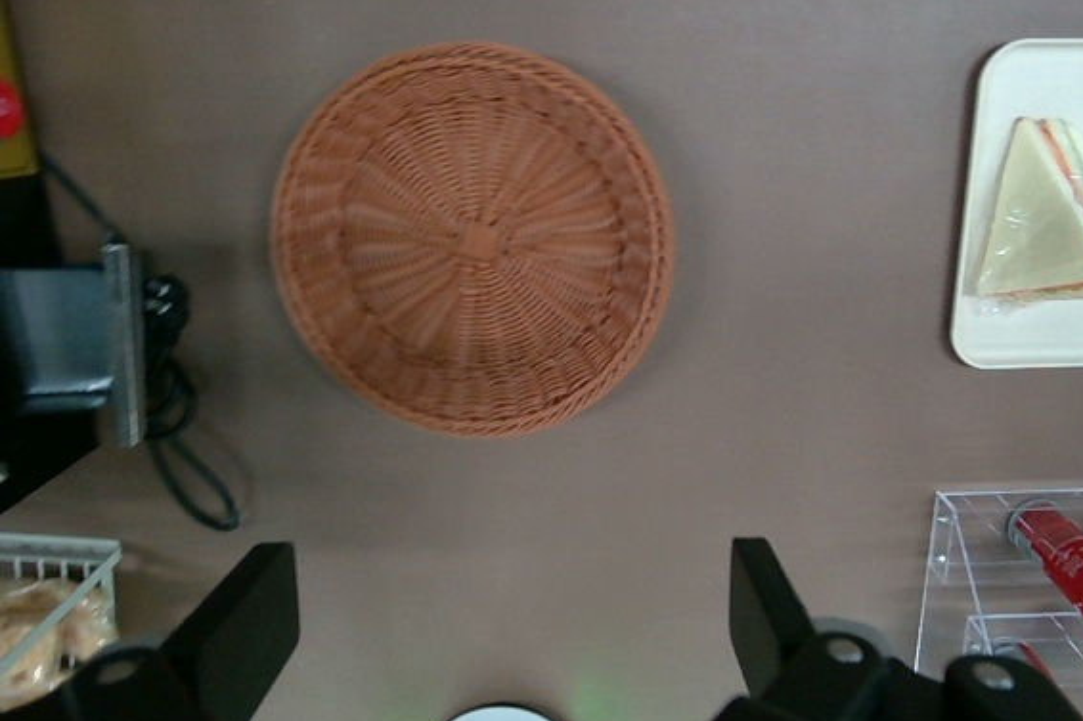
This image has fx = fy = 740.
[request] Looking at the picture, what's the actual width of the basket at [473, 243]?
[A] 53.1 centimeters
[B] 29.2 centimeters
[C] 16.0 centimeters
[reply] [B] 29.2 centimeters
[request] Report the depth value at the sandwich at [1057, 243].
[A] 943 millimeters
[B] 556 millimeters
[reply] [B] 556 millimeters
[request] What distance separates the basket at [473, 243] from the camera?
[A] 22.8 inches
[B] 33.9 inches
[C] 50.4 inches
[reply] [A] 22.8 inches
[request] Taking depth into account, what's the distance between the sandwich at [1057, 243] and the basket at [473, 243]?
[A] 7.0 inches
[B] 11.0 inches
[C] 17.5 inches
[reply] [C] 17.5 inches
